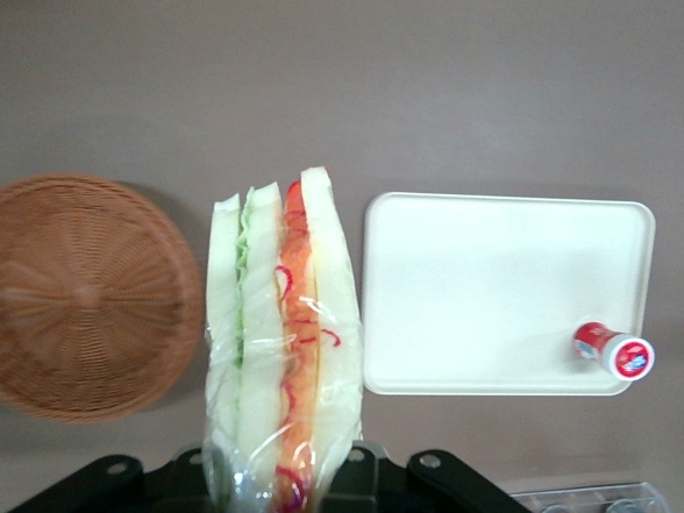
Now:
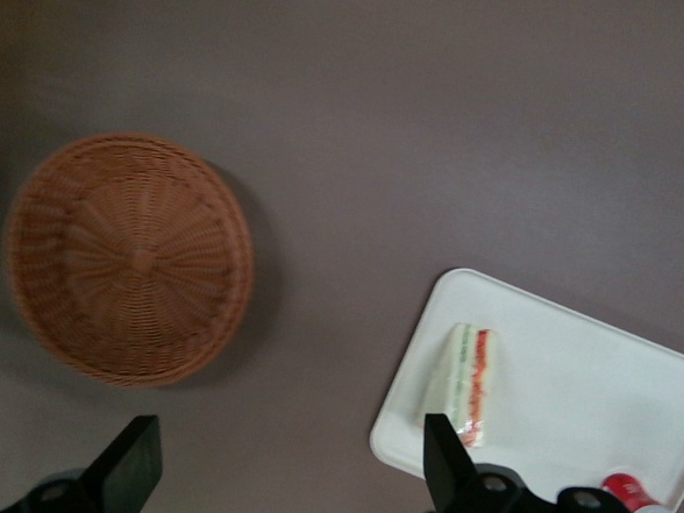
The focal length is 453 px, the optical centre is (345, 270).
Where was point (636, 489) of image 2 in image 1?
[601, 330]
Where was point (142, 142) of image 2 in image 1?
[42, 183]
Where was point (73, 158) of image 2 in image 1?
out of view
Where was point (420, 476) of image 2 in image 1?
[417, 393]
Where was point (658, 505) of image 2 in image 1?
[623, 334]
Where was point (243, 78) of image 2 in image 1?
[118, 90]
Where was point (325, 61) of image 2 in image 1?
[189, 47]
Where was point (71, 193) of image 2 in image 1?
out of view
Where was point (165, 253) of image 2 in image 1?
[108, 281]
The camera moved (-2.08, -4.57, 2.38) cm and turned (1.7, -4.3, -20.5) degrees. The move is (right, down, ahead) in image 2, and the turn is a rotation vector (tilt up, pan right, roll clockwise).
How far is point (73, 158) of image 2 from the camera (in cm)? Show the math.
Match in image 1: out of view, so can't triangulate
Estimated depth ≈ 51.9 cm
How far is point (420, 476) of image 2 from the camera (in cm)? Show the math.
Match in image 1: (417, 393)
Lens distortion: small
With the camera's turn undone = (417, 393) rotated by (-1.7, 4.3, 20.5) degrees = (401, 433)
Parallax in y = 433 - 476 = -43 px
Pixels from centre = 433 - 270 = 163 px
Depth = (focal length * move down - pixels from centre * move ahead) / parallax = (453 * (-4.57) - 163 * 2.38) / (-43) = (-2070.21 - 387.94) / (-43) = -2458.15 / (-43) = 57.2 cm
